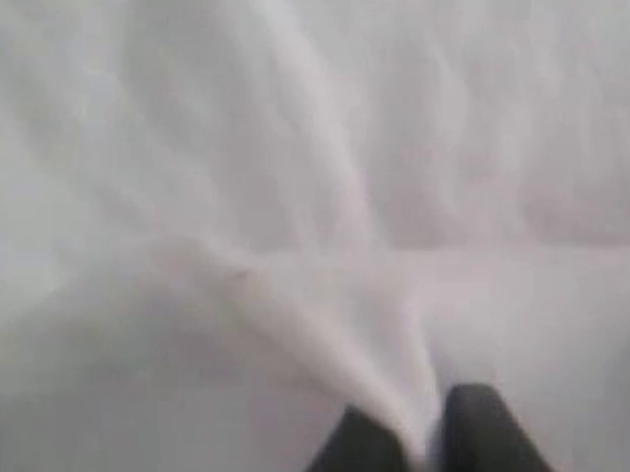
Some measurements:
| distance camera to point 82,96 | 18 cm |
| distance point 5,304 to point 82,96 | 4 cm |
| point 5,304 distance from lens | 18 cm |
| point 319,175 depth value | 19 cm |
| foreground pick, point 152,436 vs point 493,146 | point 152,436 |
